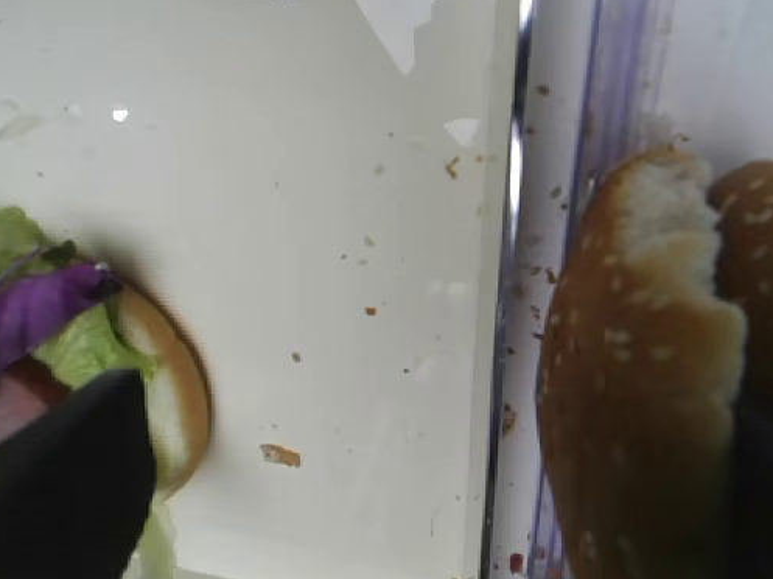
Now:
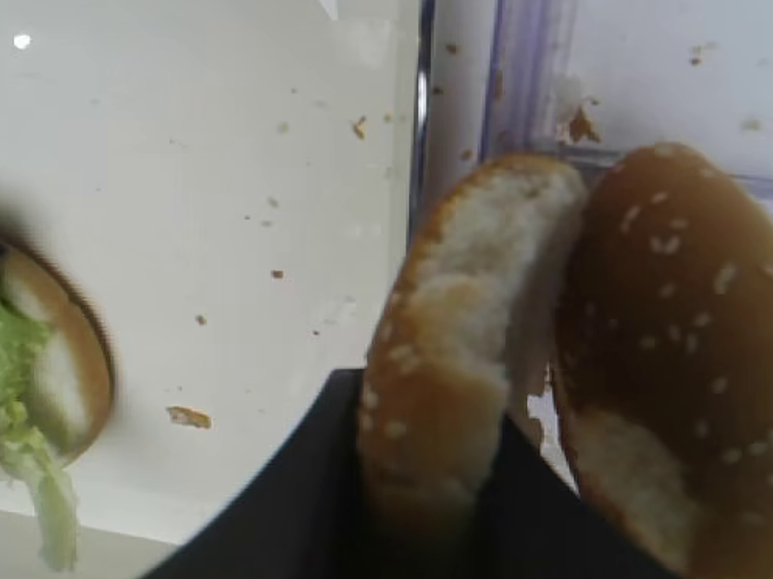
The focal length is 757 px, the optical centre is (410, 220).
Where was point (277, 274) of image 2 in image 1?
[370, 311]
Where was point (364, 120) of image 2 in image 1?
[457, 160]
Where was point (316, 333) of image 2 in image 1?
[406, 371]
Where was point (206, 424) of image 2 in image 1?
[296, 462]
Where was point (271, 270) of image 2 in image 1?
[365, 307]
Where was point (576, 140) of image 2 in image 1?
hidden
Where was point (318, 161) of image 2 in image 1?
[412, 200]
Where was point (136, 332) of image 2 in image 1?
[234, 368]
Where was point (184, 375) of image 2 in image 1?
[278, 412]
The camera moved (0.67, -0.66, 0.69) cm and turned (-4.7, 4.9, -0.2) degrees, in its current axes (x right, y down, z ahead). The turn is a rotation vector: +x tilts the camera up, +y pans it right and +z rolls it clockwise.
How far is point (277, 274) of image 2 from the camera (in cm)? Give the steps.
Same point in image 1: (370, 311)
Lens distortion: small
Corrected for the turn = (370, 311) rotated by (4.7, -4.9, 0.2) degrees = (305, 249)
Shift in x = 305 − 277 = 28 px
Pixels from centre = 305 − 410 = -105 px
Depth = (focal length × move right − pixels from centre × move ahead) ÷ shift = (757 × 0.67 − (-105) × 0.69) ÷ 28 = (507.19 − (-72.45)) ÷ 28 = 579.64 ÷ 28 = 20.7 cm
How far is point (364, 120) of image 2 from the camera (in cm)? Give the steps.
Same point in image 1: (457, 160)
Lens distortion: small
Corrected for the turn = (457, 160) rotated by (4.7, -4.9, 0.2) degrees = (393, 97)
Shift in x = 393 − 364 = 29 px
Pixels from centre = 393 − 410 = -17 px
Depth = (focal length × move right − pixels from centre × move ahead) ÷ shift = (757 × 0.67 − (-17) × 0.69) ÷ 29 = (507.19 − (-11.73)) ÷ 29 = 518.92 ÷ 29 = 17.9 cm
